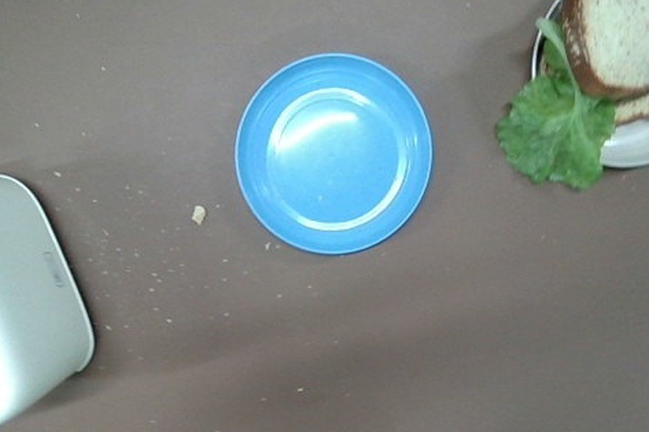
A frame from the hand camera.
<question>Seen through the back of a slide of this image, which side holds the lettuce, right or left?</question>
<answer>Left.</answer>
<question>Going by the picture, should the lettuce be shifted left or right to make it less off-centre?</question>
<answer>Left.</answer>
